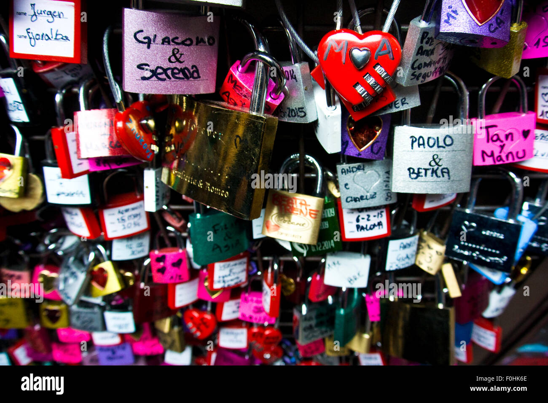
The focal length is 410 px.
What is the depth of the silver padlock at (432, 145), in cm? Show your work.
Edges: (448, 72), (442, 193)
Actual span ≈ 7.6 cm
Apparent span = sqrt((448 - 442)^2 + (193 - 72)^2) = 121 px
Depth = focal length * actual span / apparent span = 410 * 7.6 / 121 = 25.8 cm
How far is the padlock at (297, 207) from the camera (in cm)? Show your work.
Edges: (305, 154), (290, 241)
Actual span ≈ 5.9 cm
Apparent span = sqrt((305 - 290)^2 + (241 - 154)^2) = 88 px
Depth = focal length * actual span / apparent span = 410 * 5.9 / 88 = 27.5 cm
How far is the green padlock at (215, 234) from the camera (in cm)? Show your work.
Edges: (190, 238), (248, 238)
Actual span ≈ 4.1 cm
Apparent span = 248 - 190 = 58 px
Depth = focal length * actual span / apparent span = 410 * 4.1 / 58 = 29.0 cm
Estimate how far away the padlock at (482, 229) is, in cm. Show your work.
Edges: (499, 168), (477, 265)
Actual span ≈ 7.2 cm
Apparent span = sqrt((499 - 477)^2 + (265 - 168)^2) = 99 px
Depth = focal length * actual span / apparent span = 410 * 7.2 / 99 = 29.8 cm
